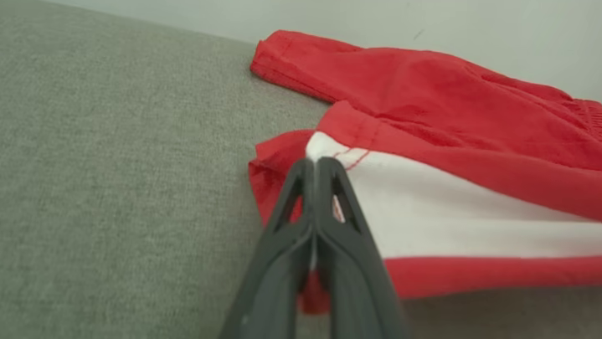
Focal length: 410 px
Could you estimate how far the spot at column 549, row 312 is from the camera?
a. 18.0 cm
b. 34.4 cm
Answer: a
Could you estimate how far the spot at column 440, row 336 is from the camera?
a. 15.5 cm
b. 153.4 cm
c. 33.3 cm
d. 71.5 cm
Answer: a
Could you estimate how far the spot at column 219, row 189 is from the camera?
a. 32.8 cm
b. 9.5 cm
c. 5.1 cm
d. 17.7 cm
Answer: d
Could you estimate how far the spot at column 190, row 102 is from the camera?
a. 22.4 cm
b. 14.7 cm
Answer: a
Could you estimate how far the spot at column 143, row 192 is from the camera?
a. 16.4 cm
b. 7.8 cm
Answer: a
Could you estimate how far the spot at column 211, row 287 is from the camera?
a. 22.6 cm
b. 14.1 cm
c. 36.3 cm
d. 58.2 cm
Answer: b
